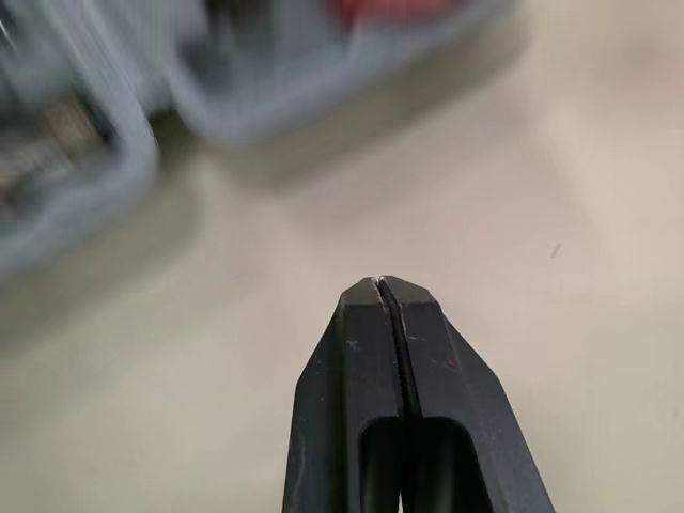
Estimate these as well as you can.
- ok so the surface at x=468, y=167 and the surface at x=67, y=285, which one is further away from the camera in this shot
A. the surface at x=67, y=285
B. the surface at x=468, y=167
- B. the surface at x=468, y=167
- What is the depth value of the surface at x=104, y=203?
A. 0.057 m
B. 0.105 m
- B. 0.105 m
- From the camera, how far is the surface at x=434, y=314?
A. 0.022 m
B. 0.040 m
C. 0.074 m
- C. 0.074 m
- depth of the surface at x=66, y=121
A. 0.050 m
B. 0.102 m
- B. 0.102 m
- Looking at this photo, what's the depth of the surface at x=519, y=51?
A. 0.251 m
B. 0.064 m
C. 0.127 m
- C. 0.127 m
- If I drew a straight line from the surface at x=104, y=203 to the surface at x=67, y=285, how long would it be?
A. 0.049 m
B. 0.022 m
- B. 0.022 m
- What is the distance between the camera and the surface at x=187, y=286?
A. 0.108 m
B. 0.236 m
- A. 0.108 m
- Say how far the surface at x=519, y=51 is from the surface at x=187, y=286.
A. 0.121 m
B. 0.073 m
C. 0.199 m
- A. 0.121 m
